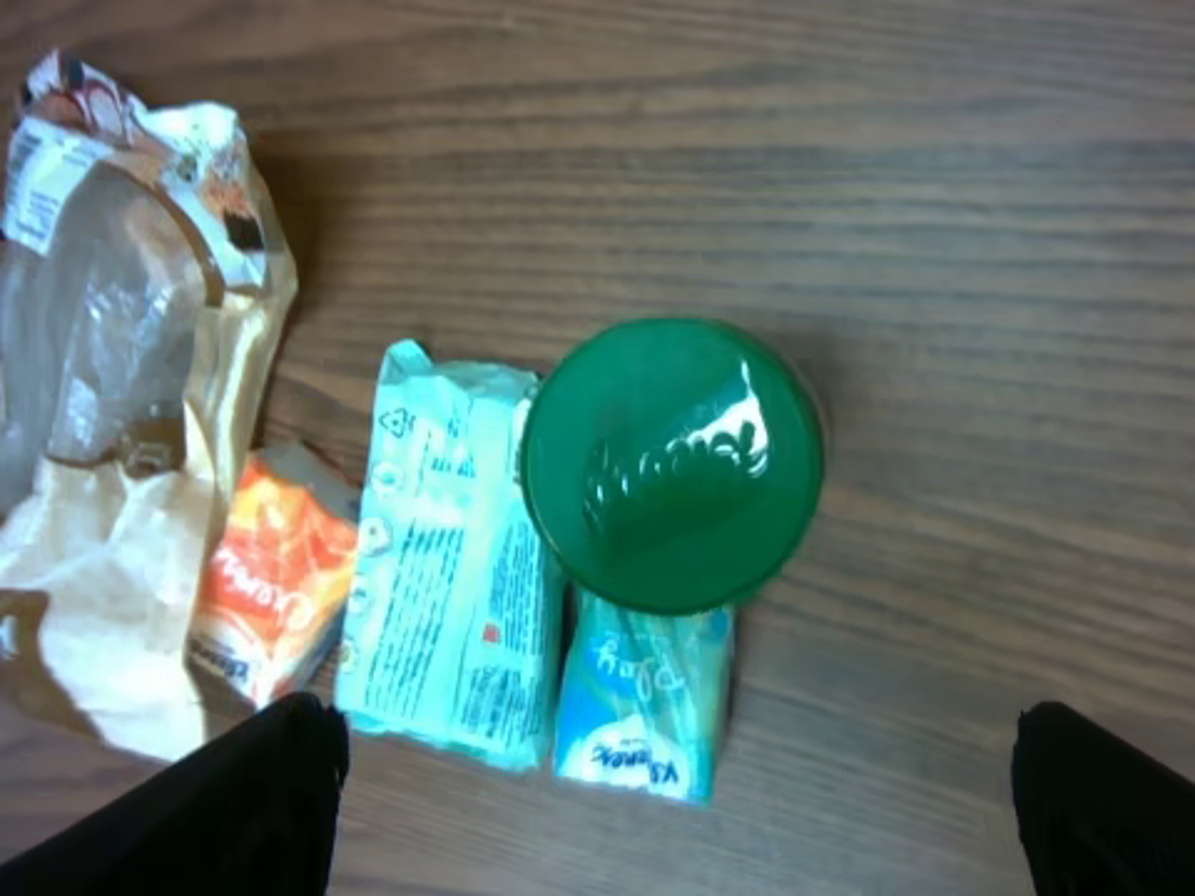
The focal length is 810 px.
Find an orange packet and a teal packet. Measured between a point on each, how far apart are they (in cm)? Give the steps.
Orange packet: pixel (280, 573), depth ≈ 25.4 cm
Teal packet: pixel (456, 596), depth ≈ 24.9 cm
Difference across the image ≈ 5.8 cm
Depth difference = 25.4 − 24.9 = 0.5 cm
Total distance = √(difference across the image² + depth difference²) = √(5.8² + 0.5²) = 5.8 cm
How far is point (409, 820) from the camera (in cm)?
28.6
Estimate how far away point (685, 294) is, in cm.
25.3
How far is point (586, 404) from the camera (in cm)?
17.5
